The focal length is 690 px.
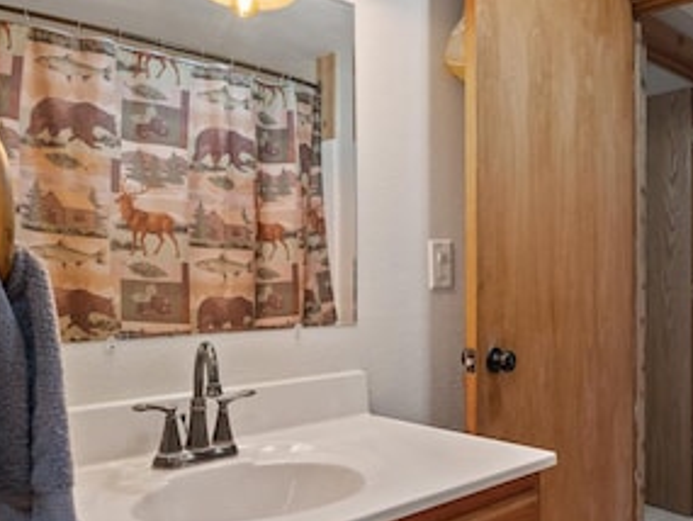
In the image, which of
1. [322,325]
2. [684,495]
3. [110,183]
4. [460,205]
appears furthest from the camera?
[684,495]

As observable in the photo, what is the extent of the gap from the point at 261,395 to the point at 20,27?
2.63 feet

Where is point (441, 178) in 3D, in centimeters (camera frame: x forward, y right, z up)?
(187, 27, 22)

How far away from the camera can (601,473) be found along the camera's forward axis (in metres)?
2.02

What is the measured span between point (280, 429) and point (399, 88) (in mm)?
895

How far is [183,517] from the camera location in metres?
1.20

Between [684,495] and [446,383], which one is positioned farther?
[684,495]

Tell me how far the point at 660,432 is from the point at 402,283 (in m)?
2.12

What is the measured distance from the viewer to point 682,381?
10.1 feet

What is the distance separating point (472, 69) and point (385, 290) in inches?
22.9

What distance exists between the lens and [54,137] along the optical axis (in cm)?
130

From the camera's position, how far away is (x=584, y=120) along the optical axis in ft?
6.52

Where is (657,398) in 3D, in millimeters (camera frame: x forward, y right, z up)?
(3178, 1531, -674)

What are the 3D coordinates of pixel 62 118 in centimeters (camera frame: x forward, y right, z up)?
(131, -49, 25)

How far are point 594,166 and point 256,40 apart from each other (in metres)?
1.07

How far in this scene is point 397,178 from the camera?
176 cm

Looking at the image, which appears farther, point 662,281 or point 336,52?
point 662,281

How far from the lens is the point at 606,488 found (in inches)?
80.2

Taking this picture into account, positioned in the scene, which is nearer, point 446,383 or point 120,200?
point 120,200

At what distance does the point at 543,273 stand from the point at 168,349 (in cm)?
99

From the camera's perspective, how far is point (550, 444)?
1833mm

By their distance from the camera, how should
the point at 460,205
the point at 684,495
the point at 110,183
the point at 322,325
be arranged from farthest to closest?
the point at 684,495
the point at 460,205
the point at 322,325
the point at 110,183

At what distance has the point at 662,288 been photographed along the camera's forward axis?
10.4 feet
